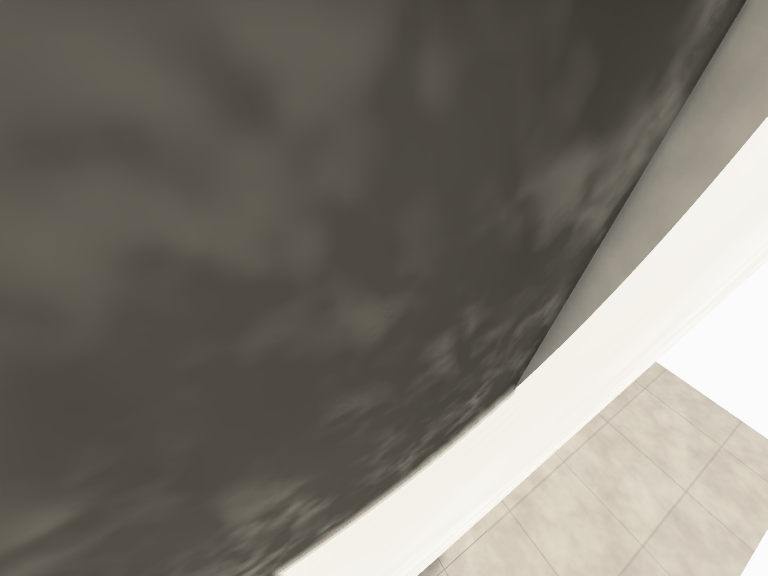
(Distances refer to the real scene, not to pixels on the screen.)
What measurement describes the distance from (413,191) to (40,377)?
0.398 ft

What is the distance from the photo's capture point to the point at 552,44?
0.342 feet

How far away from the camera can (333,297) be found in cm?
12.2

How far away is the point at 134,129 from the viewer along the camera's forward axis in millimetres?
62

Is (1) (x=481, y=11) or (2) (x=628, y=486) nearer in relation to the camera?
(1) (x=481, y=11)

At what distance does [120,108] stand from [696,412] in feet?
9.874

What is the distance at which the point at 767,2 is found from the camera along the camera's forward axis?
145 mm

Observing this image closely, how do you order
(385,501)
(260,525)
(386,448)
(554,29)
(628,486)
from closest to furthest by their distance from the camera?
1. (385,501)
2. (554,29)
3. (260,525)
4. (386,448)
5. (628,486)

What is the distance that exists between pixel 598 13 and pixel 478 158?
0.061 metres

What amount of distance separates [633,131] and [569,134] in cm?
6.3

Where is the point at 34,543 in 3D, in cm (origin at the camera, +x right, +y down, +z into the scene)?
(-13.3, 9.7, 11.7)

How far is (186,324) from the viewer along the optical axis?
95mm

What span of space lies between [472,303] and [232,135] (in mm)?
158

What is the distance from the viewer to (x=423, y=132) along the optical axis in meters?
0.098

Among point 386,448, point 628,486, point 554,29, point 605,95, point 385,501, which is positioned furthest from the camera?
point 628,486

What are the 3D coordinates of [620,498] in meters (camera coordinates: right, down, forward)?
(1.297, 1.154, 1.677)

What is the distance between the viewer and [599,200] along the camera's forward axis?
200mm

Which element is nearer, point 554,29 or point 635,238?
point 554,29

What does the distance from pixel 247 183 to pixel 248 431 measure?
0.397ft

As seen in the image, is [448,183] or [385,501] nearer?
[385,501]

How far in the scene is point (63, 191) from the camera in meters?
0.062

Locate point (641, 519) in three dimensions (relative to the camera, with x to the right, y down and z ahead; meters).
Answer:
(1.355, 1.218, 1.610)

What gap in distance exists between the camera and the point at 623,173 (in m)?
0.194
